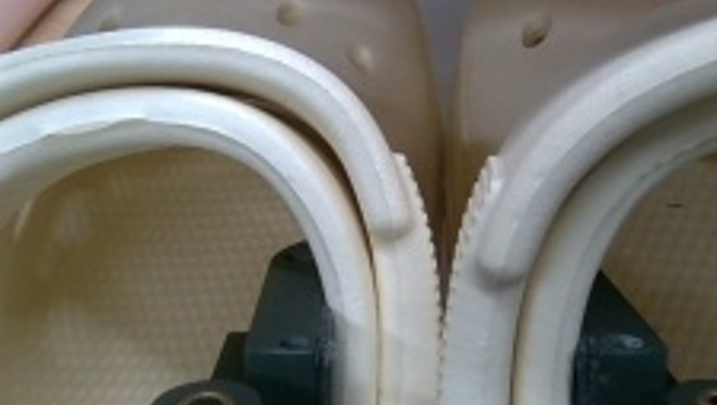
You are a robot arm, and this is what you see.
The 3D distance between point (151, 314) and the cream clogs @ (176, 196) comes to 2.9 cm.
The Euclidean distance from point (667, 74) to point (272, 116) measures 4.5 cm.
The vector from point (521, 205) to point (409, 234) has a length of 1.7 cm.
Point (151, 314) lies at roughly 16.4 cm from the camera.
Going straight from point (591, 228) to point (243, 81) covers 4.4 cm.
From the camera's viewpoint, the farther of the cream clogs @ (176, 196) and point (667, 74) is the cream clogs @ (176, 196).
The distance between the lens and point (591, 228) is 7.2 cm.
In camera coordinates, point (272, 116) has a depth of 8.7 cm.
